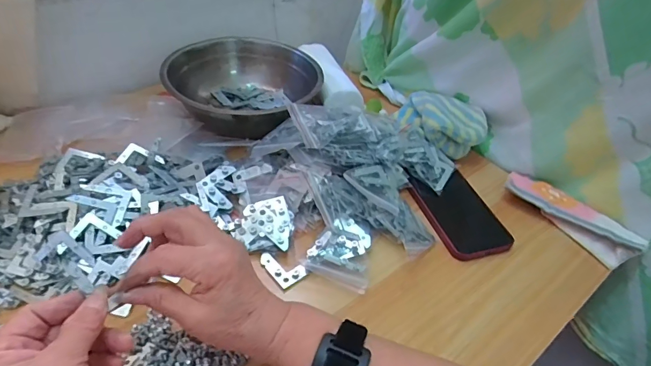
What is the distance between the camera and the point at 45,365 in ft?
0.75

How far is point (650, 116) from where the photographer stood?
0.43m

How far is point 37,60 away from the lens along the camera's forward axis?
20.74 inches

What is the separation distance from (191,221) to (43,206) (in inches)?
7.84

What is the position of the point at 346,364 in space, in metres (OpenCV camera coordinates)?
(0.014, 0.122, 0.276)

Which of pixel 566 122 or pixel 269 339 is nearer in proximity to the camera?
pixel 269 339

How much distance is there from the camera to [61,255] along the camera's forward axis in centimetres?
36.7

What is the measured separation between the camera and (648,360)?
0.49 metres

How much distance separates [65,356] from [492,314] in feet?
1.18

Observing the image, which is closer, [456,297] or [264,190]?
[456,297]

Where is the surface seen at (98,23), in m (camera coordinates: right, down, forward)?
(-0.316, -0.222, 0.568)

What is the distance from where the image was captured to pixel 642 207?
1.525 feet

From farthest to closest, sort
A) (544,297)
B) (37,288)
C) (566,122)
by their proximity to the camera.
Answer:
(566,122)
(544,297)
(37,288)

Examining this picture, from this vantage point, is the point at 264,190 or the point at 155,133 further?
the point at 155,133

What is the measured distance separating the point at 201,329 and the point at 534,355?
29.2 centimetres

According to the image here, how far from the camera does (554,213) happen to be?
0.49 m

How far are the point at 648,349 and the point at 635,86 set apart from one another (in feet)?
1.03

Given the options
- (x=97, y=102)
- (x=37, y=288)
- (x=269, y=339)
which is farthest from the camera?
(x=97, y=102)

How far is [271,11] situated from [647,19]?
538 mm

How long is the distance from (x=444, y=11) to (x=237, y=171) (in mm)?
359

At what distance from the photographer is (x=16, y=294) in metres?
0.35

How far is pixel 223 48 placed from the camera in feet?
1.98

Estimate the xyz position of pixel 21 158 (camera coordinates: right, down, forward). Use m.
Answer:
(-0.363, -0.030, 0.487)
